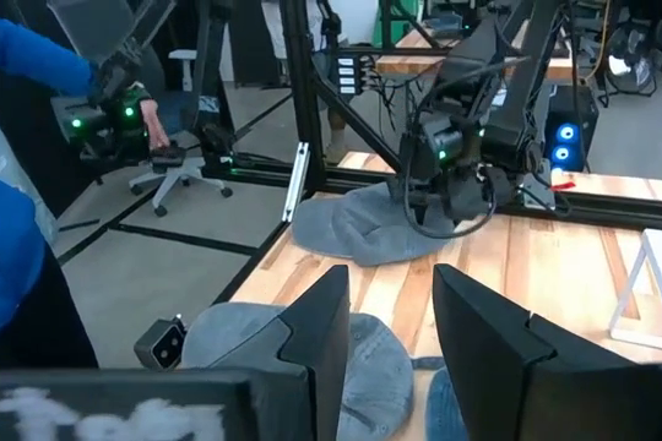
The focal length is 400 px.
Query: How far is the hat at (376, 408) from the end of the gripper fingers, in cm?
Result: 33.5
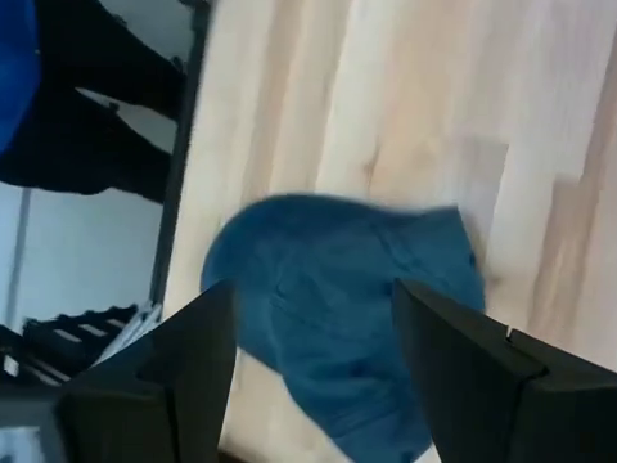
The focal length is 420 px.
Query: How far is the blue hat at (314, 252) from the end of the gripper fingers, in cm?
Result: 18.2
